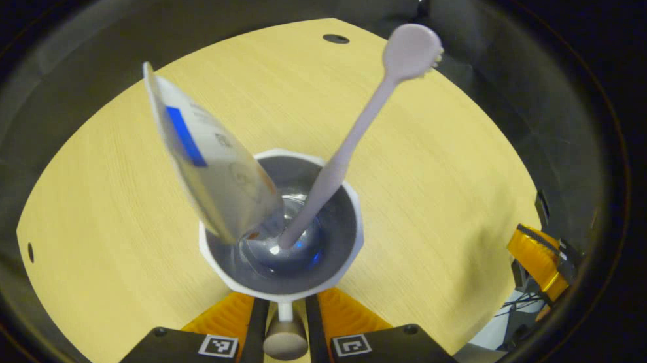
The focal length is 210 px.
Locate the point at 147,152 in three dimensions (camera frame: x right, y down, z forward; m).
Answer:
(-0.255, -0.055, 0.223)

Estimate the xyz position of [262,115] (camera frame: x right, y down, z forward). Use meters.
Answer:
(-0.082, -0.106, 0.269)

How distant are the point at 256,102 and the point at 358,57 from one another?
0.245 meters

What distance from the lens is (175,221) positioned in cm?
19.8

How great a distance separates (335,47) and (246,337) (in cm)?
50.0

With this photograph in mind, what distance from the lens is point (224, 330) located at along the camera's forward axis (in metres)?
0.064

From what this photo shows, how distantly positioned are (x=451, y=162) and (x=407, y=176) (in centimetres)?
8.5

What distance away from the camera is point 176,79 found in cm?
27.8

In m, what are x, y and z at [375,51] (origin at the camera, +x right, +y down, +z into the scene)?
(0.133, -0.333, 0.373)

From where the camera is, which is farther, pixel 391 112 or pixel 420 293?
pixel 391 112

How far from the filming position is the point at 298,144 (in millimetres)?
260

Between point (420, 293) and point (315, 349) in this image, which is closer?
point (315, 349)

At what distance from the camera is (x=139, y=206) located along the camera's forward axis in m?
0.195

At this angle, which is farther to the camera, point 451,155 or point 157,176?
point 451,155

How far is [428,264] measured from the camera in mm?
227

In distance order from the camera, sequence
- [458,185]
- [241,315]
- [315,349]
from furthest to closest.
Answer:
[458,185] → [241,315] → [315,349]

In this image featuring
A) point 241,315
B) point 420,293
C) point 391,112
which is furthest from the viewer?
point 391,112

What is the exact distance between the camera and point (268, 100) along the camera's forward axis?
279 mm

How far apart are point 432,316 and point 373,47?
0.586m

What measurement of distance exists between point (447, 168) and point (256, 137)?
0.899 ft

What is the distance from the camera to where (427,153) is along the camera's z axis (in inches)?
10.99

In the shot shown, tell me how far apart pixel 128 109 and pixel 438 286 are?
2.033 feet

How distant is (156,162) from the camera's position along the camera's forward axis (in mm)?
220
